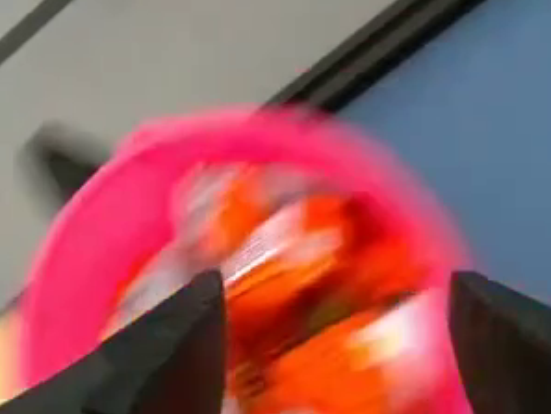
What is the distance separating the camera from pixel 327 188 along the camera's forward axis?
18.0 centimetres

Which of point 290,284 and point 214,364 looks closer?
point 214,364

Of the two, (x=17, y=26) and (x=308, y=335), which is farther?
(x=17, y=26)

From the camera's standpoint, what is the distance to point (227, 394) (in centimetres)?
17.1

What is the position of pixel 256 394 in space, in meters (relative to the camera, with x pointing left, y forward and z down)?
(0.005, 0.166, 0.052)

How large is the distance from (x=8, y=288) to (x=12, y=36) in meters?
0.623

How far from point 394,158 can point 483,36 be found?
0.072m

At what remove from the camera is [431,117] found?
0.939 ft

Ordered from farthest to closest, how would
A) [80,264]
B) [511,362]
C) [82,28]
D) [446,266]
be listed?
[82,28] → [80,264] → [446,266] → [511,362]

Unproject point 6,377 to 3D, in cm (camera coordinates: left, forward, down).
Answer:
(15.3, 34.4, 9.7)

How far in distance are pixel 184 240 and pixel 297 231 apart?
47mm

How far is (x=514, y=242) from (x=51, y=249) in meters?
0.190

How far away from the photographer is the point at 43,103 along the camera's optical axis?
139.9cm

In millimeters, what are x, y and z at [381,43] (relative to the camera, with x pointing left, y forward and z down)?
(-51, 287, -78)

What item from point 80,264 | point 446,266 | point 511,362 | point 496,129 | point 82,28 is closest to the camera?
point 511,362

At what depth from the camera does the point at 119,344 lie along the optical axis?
7.7cm

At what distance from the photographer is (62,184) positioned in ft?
1.068

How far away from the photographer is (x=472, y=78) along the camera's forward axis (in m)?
0.283

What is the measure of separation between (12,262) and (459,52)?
127.6 centimetres

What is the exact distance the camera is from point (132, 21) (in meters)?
1.353

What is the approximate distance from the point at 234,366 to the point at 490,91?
18.4 cm

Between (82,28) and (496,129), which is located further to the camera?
(82,28)

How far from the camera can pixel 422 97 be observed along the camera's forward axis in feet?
0.951
